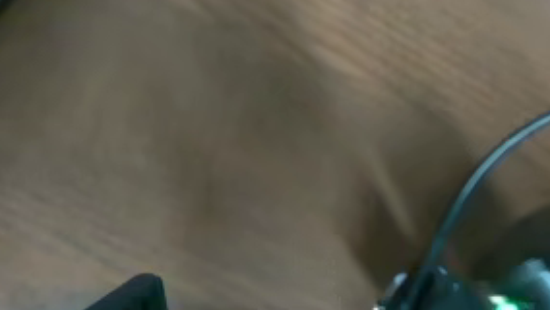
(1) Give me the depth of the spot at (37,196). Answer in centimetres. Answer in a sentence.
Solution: From the lens, the spot at (37,196) is about 39.6 cm away.
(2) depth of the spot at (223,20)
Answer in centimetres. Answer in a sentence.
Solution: The spot at (223,20) appears at a camera distance of 45.9 cm.
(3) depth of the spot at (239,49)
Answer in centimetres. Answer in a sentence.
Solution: The distance from the camera to the spot at (239,49) comes out to 45.5 cm.
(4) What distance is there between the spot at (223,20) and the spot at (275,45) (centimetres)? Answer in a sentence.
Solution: The straight-line distance between the spot at (223,20) and the spot at (275,45) is 4.1 cm.
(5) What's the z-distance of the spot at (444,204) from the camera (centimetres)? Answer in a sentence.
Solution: Along the camera's viewing axis, the spot at (444,204) is 45.6 cm out.
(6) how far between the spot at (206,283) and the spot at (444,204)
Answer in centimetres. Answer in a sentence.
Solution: A straight line from the spot at (206,283) to the spot at (444,204) would be 17.8 cm long.
